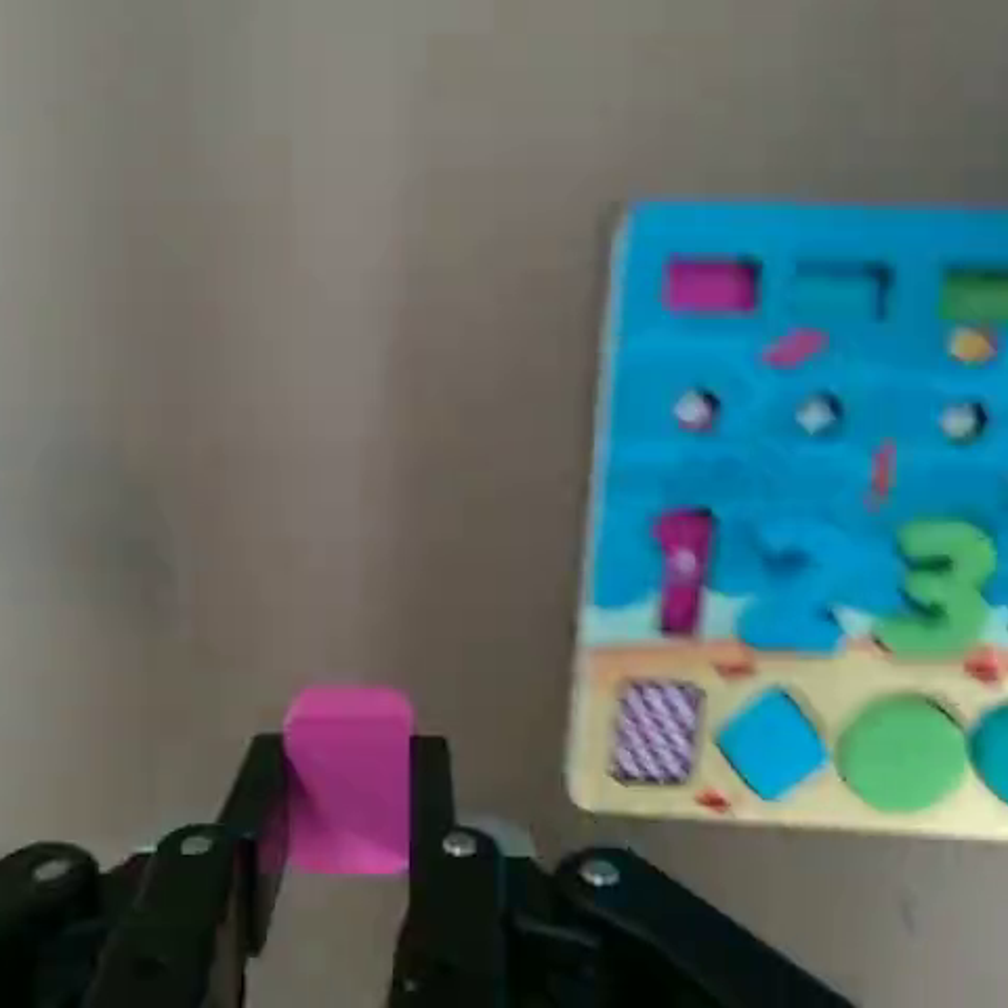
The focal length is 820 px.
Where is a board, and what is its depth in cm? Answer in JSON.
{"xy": [824, 593], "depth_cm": 22.0}
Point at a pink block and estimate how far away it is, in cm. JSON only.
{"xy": [347, 733], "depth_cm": 14.0}
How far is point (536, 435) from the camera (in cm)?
22.6
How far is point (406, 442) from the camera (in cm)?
22.8
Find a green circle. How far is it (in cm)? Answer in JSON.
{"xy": [904, 750], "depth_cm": 22.9}
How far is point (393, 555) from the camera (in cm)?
23.7
